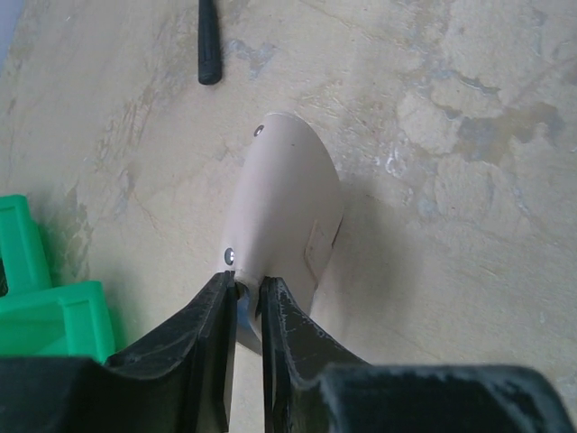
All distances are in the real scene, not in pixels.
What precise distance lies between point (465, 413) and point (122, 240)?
33.7cm

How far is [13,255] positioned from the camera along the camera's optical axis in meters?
0.331

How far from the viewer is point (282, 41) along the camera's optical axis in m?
0.288

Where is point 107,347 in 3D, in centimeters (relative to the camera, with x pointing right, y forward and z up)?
(-12.9, 27.0, -9.4)

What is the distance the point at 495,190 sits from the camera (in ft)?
0.662

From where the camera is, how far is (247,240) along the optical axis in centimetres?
14.4

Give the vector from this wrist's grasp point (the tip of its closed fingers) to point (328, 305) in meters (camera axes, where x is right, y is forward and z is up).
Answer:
(0.038, 0.083, -0.027)

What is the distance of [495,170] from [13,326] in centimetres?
34.1

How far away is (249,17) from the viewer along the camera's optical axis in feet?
1.014

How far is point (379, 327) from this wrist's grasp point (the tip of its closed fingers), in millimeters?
99

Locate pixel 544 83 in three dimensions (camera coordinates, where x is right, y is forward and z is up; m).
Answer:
(0.129, 0.201, 0.067)

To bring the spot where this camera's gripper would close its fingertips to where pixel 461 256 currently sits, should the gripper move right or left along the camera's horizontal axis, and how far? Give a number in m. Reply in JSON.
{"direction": "right", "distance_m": 0.103}

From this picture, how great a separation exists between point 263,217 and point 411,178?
0.356 ft

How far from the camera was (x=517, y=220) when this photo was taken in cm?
19.4

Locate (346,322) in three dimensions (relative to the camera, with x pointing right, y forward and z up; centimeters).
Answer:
(3.3, 22.3, -6.0)

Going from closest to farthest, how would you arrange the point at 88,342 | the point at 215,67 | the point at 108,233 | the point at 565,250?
the point at 565,250, the point at 88,342, the point at 215,67, the point at 108,233

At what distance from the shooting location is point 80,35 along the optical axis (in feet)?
1.425

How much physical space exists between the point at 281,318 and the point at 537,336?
0.481ft

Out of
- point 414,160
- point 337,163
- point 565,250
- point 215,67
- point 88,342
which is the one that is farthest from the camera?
point 215,67

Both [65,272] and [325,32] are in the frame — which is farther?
[65,272]

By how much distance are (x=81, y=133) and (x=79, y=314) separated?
207 millimetres

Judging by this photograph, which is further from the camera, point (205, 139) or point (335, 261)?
point (205, 139)

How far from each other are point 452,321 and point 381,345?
0.126 ft

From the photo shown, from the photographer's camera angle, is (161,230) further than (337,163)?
Yes

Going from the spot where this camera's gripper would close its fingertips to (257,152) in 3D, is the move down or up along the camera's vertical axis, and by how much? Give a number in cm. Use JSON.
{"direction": "up", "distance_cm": 5.4}

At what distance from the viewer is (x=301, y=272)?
165 millimetres

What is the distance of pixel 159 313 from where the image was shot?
0.956ft
